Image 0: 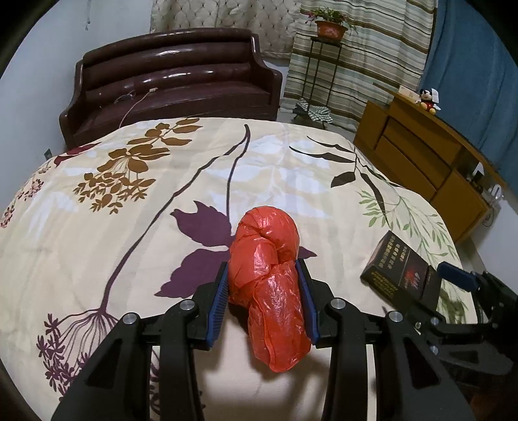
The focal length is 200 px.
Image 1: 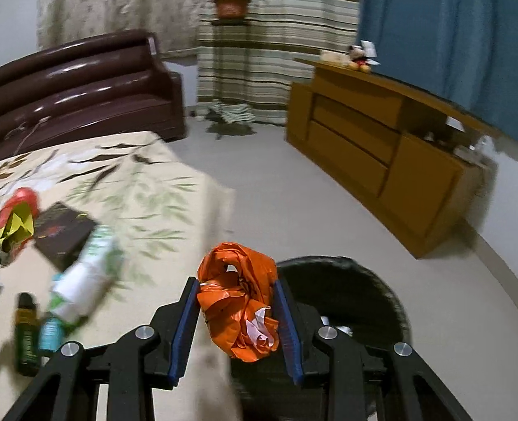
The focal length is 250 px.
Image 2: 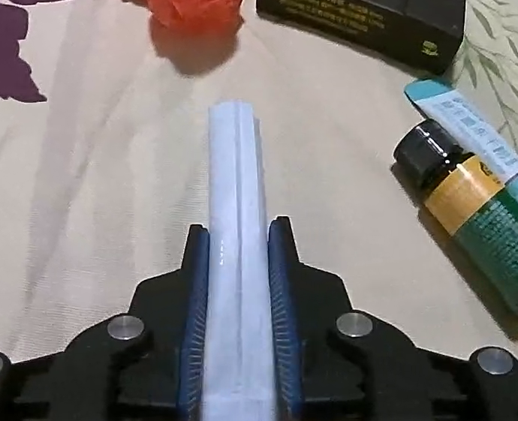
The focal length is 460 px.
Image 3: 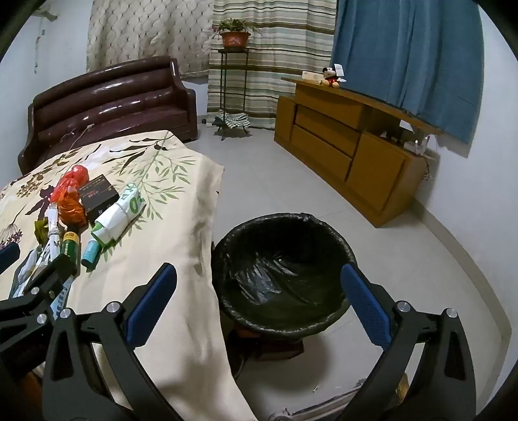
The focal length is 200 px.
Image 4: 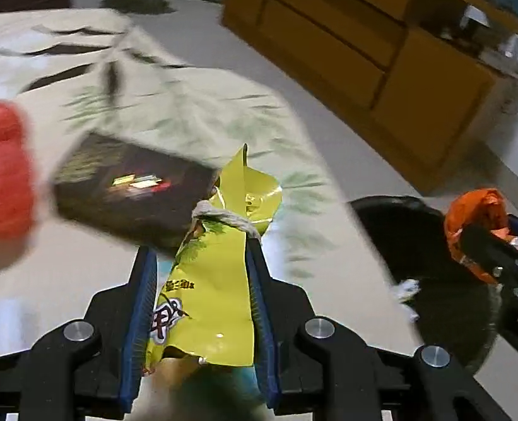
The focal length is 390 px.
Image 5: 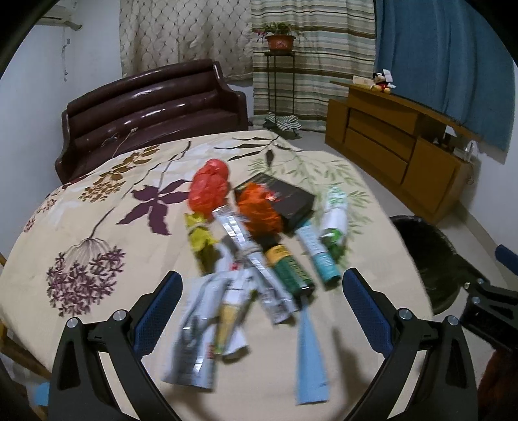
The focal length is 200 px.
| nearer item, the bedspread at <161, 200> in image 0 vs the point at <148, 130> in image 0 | The bedspread at <161, 200> in image 0. |
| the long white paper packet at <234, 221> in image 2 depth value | 12.5 centimeters. |
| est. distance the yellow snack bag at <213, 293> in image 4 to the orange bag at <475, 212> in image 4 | 16.4 centimeters. |
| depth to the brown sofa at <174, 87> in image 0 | 137.8 centimeters. |
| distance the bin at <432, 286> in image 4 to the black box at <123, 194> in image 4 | 42.7 centimeters. |
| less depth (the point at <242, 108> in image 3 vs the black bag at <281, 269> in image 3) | The black bag at <281, 269> in image 3. |
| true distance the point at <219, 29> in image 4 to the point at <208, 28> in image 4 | 6.4 centimeters. |
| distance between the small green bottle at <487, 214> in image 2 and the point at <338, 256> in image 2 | 4.6 centimeters. |
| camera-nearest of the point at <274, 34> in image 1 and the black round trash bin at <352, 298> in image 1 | The black round trash bin at <352, 298> in image 1. |
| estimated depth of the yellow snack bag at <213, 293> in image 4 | 10.9 centimeters. |
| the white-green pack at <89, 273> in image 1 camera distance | 15.5 centimeters. |
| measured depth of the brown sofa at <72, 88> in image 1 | 152.4 centimeters. |
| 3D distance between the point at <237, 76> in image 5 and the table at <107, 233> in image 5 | 246.6 centimeters. |
